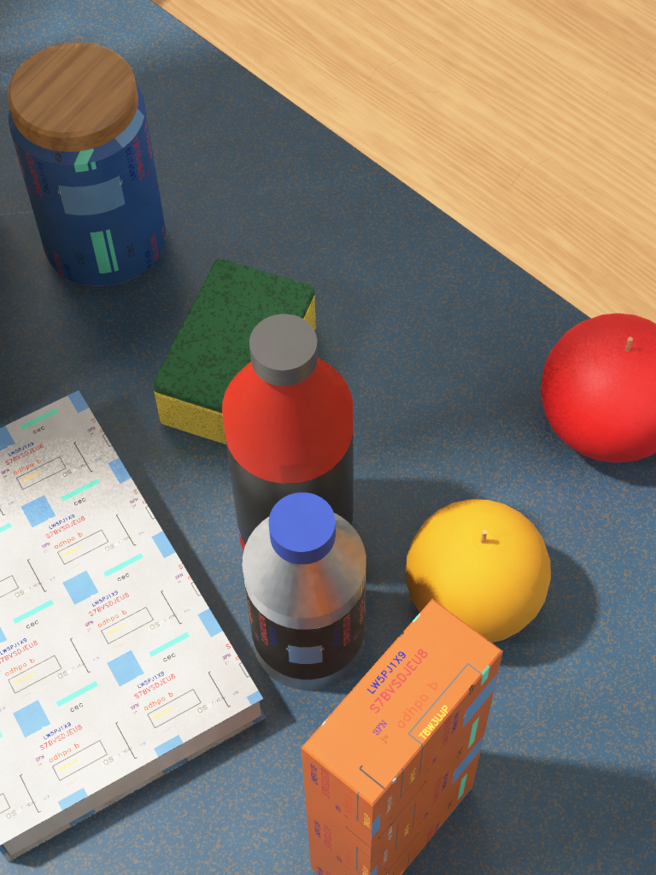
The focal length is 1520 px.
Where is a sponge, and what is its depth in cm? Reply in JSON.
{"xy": [221, 343], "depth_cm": 84.0}
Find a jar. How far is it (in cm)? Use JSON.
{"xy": [87, 162], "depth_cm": 81.0}
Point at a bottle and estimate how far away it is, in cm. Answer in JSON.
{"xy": [306, 593], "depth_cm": 69.4}
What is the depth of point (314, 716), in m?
0.772
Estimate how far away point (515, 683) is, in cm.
78.0
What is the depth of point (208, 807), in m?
0.749
